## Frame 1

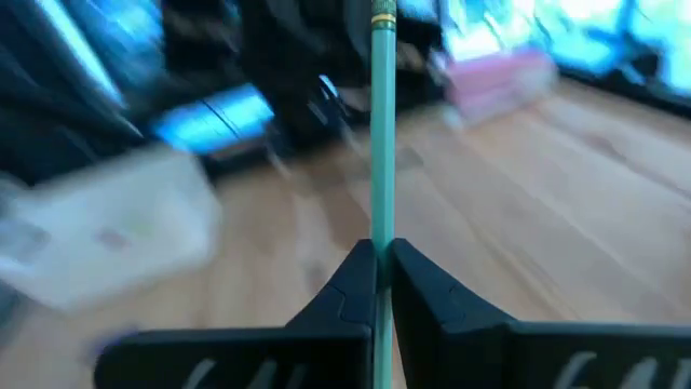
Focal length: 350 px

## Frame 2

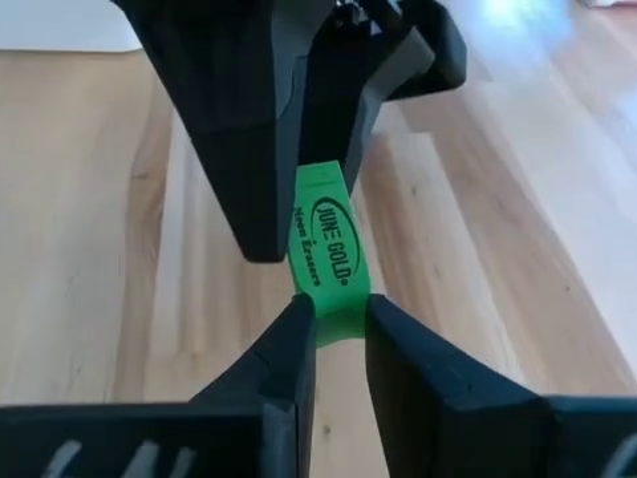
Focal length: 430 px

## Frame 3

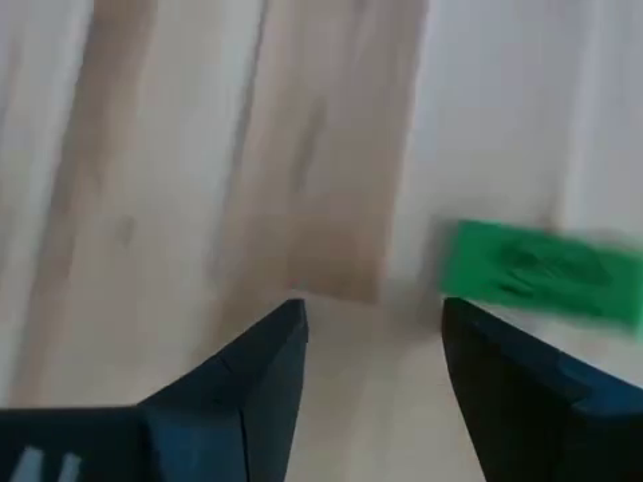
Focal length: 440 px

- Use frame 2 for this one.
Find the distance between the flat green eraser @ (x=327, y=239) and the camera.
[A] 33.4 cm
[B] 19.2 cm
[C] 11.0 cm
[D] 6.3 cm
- [C] 11.0 cm
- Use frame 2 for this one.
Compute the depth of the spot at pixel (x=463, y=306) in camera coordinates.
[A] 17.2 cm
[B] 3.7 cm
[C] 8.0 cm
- [A] 17.2 cm
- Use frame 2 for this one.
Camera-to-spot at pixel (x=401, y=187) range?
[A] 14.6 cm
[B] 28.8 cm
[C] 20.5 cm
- [C] 20.5 cm
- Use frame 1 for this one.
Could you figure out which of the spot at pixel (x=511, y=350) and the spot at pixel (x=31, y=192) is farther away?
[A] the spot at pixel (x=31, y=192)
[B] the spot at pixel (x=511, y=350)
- [A] the spot at pixel (x=31, y=192)
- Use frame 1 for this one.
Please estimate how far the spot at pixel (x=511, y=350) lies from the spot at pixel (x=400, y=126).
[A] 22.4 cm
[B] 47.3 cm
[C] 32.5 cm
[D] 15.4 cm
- [B] 47.3 cm
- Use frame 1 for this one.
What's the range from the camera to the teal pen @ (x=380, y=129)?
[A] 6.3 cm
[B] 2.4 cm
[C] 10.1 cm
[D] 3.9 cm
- [C] 10.1 cm
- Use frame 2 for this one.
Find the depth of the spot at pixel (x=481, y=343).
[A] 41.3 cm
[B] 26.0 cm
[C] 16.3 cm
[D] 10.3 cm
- [C] 16.3 cm
